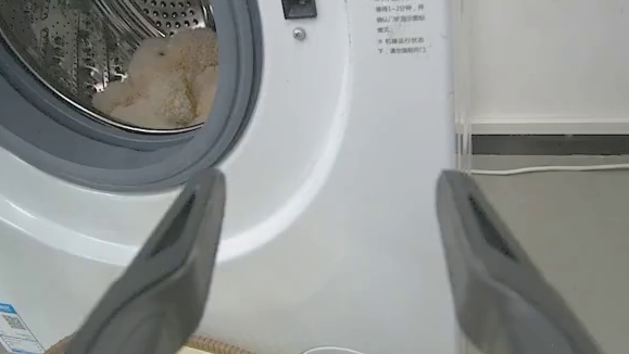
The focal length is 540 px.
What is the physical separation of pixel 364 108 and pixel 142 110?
1.206 ft

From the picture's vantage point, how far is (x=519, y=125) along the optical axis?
920 mm

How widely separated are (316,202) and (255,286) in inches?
5.08

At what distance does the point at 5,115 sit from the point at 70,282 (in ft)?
0.64

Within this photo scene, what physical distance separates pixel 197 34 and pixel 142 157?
214mm

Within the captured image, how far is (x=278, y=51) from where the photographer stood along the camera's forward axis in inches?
14.61

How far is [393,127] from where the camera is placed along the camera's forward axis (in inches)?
14.11

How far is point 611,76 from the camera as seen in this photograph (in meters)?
0.83

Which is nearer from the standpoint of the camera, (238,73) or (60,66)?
(238,73)

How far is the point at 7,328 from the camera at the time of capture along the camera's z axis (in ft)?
2.30

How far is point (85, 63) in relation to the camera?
2.057 ft

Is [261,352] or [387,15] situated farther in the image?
[261,352]

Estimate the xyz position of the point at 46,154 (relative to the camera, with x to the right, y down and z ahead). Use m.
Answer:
(-0.258, -0.022, 0.508)

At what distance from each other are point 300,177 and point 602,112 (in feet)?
2.17

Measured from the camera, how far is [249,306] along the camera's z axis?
20.53 inches

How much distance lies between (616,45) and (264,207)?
2.123 ft

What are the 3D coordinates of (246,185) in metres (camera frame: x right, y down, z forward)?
(-0.059, 0.006, 0.454)

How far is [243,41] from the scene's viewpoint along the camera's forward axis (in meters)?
0.37

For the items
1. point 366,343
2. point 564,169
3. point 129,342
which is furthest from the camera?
point 564,169

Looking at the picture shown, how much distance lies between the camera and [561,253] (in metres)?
0.76

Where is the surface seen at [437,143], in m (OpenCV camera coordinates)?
(0.082, -0.023, 0.357)

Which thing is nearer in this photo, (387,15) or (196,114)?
(387,15)

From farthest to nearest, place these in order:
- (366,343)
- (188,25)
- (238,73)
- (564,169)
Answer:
(564,169), (188,25), (366,343), (238,73)
